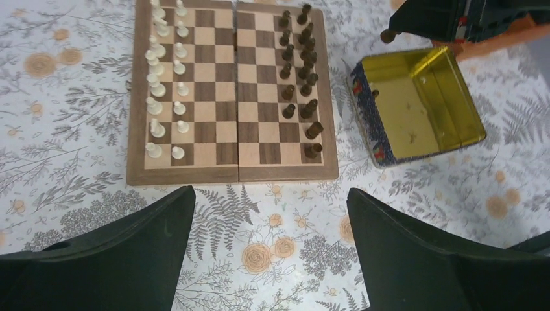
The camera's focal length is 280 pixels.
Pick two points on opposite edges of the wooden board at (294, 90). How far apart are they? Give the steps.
True size ≈ 14.3 cm
Edges: (237, 92), (330, 90)
Size in pixels = √((330 − 237)² + (92 − 90)²) = 93 px
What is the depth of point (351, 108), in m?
0.46
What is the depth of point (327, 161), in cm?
40.5
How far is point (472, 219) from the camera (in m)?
0.45
